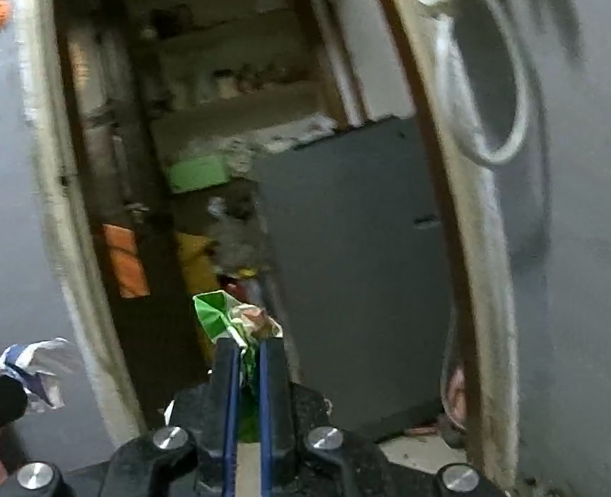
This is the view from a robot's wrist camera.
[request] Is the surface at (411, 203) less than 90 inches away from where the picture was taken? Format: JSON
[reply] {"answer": true}
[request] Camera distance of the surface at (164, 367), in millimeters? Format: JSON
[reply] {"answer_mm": 1498}
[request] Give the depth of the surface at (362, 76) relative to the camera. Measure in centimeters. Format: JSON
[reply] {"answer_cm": 168.9}
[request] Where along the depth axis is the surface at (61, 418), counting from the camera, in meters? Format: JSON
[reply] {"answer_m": 0.674}
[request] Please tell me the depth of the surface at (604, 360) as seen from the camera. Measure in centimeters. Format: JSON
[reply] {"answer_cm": 57.9}
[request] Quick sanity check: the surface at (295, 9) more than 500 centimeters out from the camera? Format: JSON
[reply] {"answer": false}
